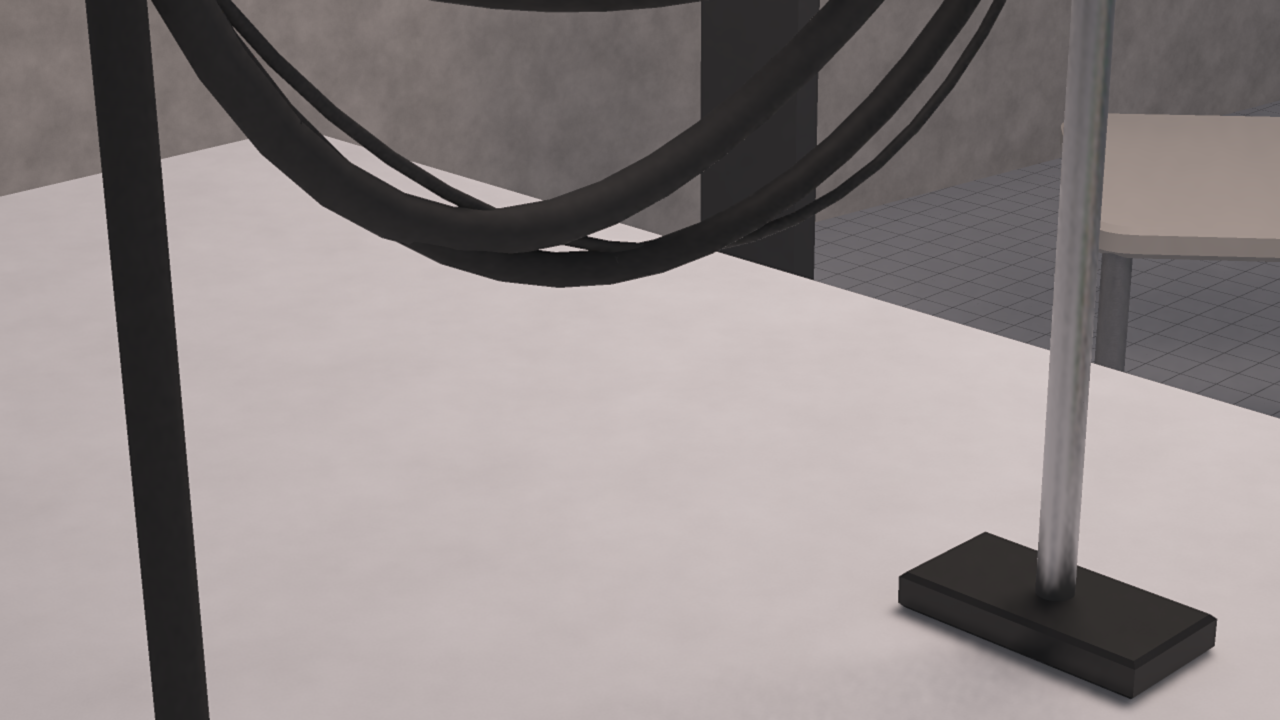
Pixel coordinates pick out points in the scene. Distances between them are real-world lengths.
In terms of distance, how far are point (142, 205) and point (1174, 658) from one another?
443mm

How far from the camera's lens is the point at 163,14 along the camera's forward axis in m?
0.484

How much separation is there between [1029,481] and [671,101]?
7.943 feet

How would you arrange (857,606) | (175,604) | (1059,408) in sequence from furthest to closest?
(857,606), (1059,408), (175,604)

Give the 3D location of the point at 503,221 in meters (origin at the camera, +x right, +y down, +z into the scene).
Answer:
(-0.035, -0.035, 0.566)

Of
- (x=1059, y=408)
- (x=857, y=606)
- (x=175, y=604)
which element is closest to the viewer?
(x=175, y=604)

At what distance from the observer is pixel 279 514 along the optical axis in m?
0.921

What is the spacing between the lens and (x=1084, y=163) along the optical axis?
75.2 cm

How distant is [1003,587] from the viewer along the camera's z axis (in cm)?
82.1

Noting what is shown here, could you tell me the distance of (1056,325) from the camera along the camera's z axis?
77.6 cm

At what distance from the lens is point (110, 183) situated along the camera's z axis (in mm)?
484

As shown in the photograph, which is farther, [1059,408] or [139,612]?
[139,612]

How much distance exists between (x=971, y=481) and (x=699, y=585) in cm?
15.2

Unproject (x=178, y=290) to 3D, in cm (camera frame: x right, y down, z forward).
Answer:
(-24.5, -3.7, 118.7)

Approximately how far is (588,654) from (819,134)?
2.787 m

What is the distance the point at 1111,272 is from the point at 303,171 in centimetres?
161.6

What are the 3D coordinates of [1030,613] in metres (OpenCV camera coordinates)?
(0.140, 0.091, 0.801)

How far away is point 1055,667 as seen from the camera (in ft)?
2.599

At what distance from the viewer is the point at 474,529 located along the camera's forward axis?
35.67 inches

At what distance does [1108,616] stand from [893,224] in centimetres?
280.1

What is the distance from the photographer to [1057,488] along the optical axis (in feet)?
2.608
